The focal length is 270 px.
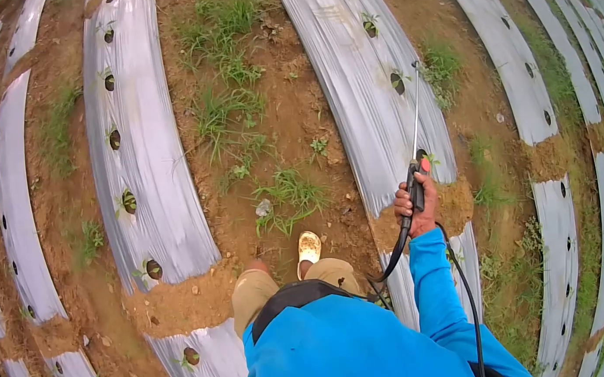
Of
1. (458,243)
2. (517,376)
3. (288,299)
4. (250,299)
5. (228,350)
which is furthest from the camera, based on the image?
(458,243)

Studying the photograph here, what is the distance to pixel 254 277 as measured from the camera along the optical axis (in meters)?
0.734

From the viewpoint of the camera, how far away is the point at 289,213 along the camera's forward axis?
1.315 metres

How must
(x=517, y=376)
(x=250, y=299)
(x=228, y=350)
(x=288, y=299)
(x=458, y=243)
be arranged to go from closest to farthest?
(x=517, y=376) → (x=288, y=299) → (x=250, y=299) → (x=228, y=350) → (x=458, y=243)

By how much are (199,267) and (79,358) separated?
132.3cm

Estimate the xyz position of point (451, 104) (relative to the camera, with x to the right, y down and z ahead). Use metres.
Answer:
(0.892, -0.538, 1.385)

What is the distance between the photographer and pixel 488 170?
1.433 m

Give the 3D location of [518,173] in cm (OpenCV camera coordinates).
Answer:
(152.5, -17.1, 143.1)

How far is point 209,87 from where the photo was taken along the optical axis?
1.269 m

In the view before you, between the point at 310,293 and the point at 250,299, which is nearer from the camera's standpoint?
the point at 310,293

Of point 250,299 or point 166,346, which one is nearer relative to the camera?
point 250,299

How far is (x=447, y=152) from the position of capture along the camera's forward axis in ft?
4.162

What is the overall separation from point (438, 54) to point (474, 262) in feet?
4.109

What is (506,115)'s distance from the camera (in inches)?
56.90

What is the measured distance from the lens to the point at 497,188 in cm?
146.9

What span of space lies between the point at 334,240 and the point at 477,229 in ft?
3.076

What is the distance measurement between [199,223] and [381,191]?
2.853 feet

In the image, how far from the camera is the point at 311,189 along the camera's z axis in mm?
1303

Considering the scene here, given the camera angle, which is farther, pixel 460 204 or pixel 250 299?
pixel 460 204

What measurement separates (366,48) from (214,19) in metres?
0.897

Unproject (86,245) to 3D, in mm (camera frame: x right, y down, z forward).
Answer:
(-1279, 287, 1180)

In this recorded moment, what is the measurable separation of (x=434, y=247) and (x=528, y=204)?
1704mm

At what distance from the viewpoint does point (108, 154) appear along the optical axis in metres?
1.124
